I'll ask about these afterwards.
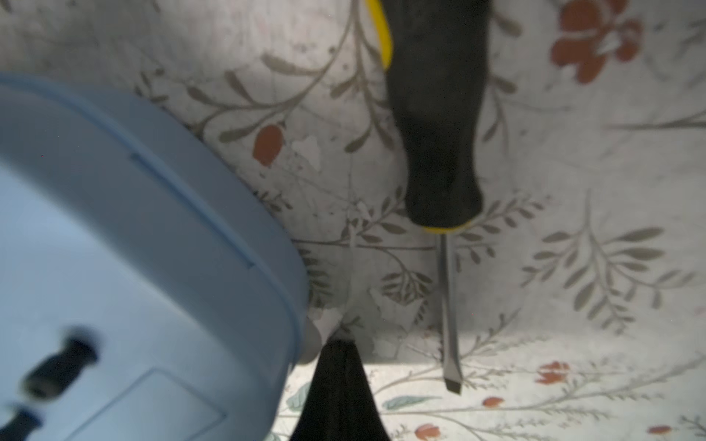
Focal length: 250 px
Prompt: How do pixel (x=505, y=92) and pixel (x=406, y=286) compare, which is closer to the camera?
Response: pixel (x=505, y=92)

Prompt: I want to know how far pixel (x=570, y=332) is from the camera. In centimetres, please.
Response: 9.2 cm

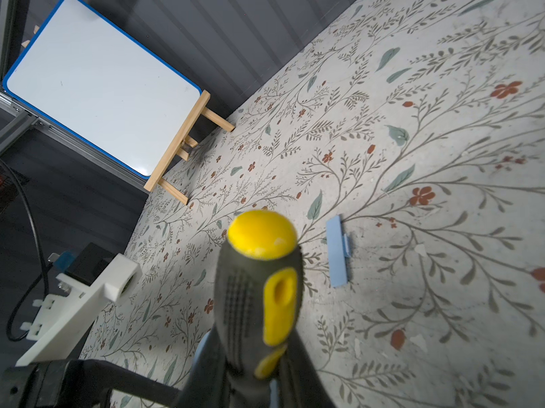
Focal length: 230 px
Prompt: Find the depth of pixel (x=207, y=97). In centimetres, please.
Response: 47.5 cm

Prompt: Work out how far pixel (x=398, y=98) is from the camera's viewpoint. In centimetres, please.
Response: 25.0 cm

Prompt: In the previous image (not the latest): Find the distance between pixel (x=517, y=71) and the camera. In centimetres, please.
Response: 6.1 cm

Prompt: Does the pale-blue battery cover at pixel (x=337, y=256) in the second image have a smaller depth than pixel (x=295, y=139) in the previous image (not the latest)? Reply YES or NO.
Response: NO

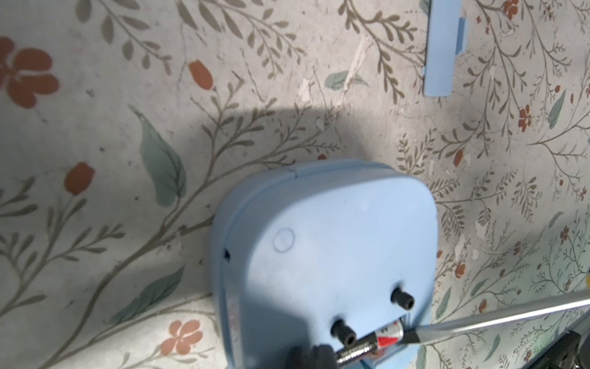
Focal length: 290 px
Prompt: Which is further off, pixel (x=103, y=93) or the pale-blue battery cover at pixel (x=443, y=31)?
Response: the pale-blue battery cover at pixel (x=443, y=31)

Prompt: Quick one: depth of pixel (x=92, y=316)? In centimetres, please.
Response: 9.7 cm

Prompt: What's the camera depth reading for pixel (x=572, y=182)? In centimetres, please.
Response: 26.7 cm

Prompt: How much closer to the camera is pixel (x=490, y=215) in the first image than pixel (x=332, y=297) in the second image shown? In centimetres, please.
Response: 11.8 cm

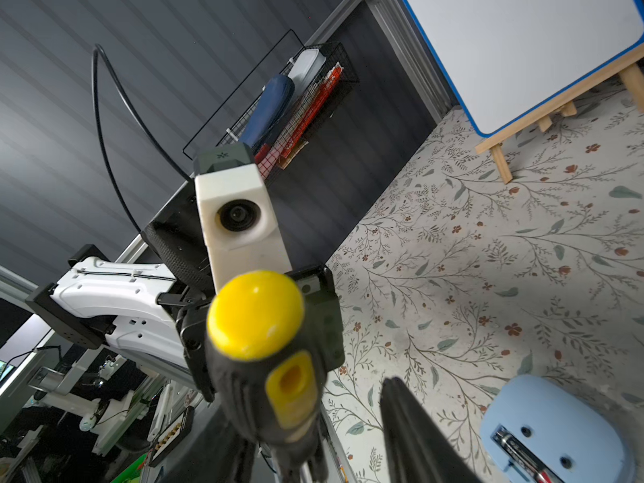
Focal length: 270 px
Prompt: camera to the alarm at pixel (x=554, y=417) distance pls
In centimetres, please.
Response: 24.1 cm

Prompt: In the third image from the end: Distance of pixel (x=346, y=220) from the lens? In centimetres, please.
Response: 22.0 cm

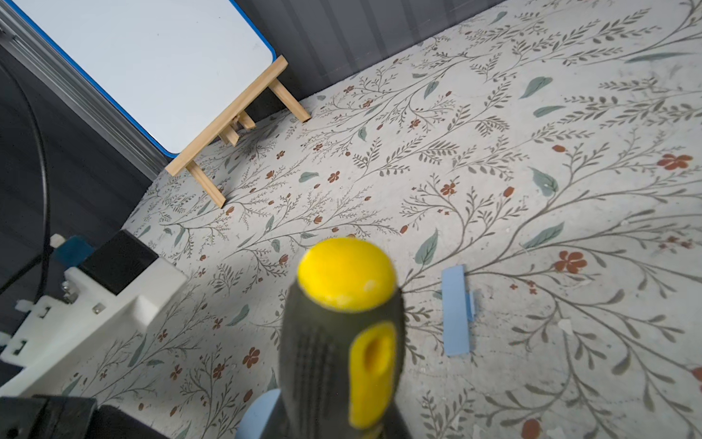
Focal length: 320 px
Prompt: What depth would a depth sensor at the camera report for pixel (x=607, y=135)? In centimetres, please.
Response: 25.2 cm

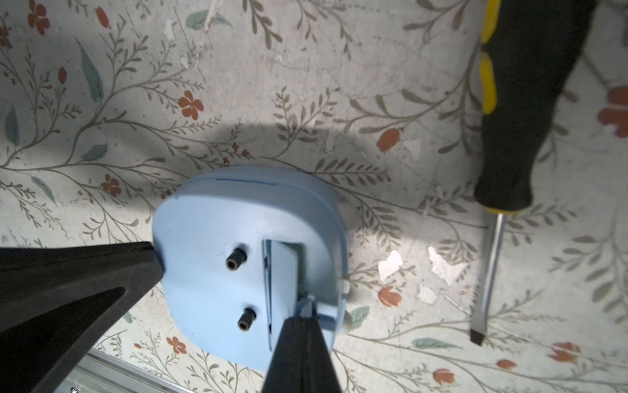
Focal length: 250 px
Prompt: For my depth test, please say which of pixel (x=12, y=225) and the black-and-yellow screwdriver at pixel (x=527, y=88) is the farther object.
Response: pixel (x=12, y=225)

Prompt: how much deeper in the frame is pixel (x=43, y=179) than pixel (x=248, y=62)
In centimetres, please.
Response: 6.6 cm

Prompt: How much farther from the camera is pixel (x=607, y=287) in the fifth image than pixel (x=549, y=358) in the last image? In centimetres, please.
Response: 5.8 cm

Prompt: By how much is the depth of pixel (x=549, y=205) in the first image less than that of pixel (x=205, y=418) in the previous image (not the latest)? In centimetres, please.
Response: 19.2 cm

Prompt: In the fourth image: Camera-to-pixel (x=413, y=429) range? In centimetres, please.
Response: 6.9 cm

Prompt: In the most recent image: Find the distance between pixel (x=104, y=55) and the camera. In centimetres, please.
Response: 13.4 cm

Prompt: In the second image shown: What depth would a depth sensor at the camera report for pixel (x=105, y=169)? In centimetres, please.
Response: 73.1 cm

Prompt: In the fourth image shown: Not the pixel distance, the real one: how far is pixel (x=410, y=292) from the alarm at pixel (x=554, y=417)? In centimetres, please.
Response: 26.1 cm

